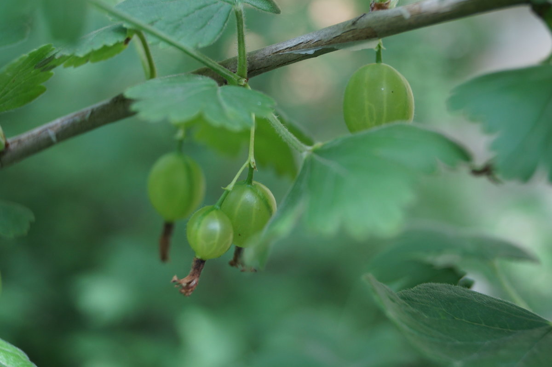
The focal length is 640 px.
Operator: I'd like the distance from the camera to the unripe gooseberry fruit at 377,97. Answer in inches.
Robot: approximately 5 in
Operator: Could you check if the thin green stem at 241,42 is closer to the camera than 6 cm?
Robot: no
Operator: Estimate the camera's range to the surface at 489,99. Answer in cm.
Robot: approximately 11 cm
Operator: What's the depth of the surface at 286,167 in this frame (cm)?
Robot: approximately 19 cm
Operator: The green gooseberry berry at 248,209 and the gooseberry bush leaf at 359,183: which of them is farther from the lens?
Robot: the green gooseberry berry
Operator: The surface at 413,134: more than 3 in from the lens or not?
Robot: yes
